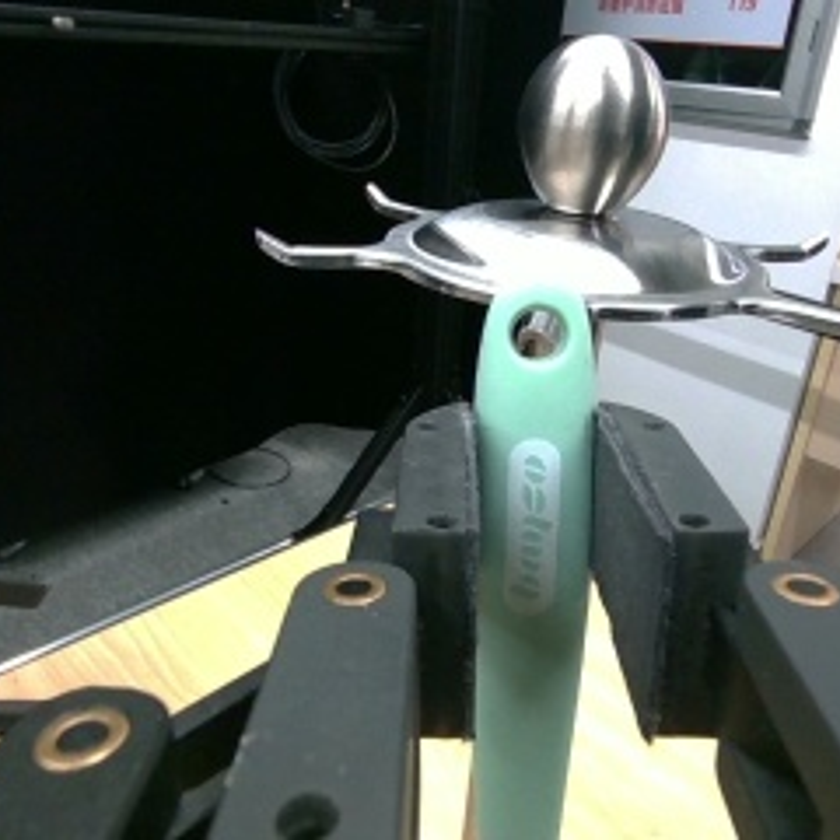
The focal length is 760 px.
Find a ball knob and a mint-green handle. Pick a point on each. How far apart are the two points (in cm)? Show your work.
Ball knob: pixel (596, 113), depth ≈ 14.9 cm
Mint-green handle: pixel (533, 393), depth ≈ 9.7 cm
Offset in the image plane ≈ 5.9 cm
Depth offset = 14.9 - 9.7 = 5.2 cm
Distance = √(offset in the image plane² + depth offset²) = √(5.9² + 5.2²) = 7.9 cm
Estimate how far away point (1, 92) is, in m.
1.213
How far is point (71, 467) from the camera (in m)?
1.566
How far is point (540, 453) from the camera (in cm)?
10.0
